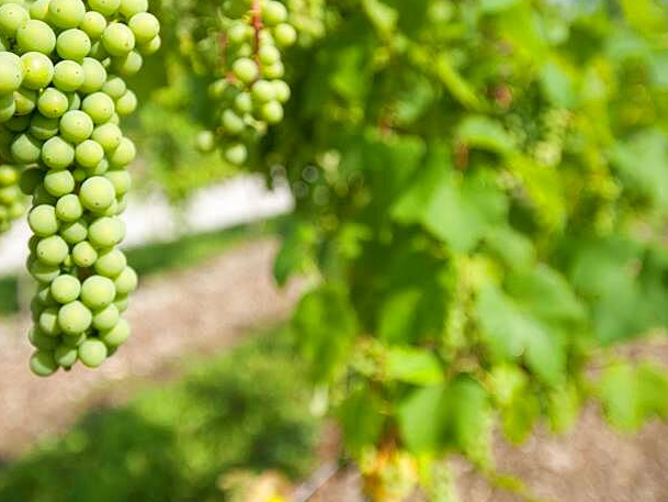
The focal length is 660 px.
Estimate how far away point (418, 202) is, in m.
0.557
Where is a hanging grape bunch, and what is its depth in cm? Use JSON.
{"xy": [230, 11], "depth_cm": 36.4}
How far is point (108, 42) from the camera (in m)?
0.272
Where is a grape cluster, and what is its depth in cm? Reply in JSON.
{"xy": [55, 140], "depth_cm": 26.5}
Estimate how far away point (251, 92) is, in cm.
37.6
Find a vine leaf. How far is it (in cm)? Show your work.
Pixel: (530, 320)
Endpoints: (507, 276), (563, 380)
Size in the image = √((563 − 507)² + (380 − 276)²) = 118 px
True size ≈ 11.1 cm
Depth = focal length × true size ÷ size in the image = 660 × 11.1 ÷ 118 = 62.1 cm
